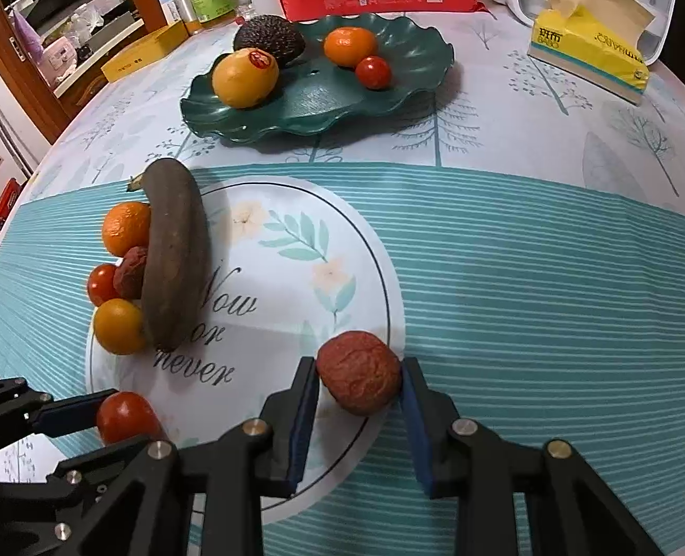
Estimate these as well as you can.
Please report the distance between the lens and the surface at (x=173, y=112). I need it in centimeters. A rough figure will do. 28
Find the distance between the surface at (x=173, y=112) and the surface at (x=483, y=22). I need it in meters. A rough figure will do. 0.40
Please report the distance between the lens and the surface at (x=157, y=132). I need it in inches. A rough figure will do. 10
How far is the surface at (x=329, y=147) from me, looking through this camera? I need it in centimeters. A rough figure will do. 20
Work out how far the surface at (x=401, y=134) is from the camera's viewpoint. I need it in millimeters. 196
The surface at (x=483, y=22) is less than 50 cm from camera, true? yes
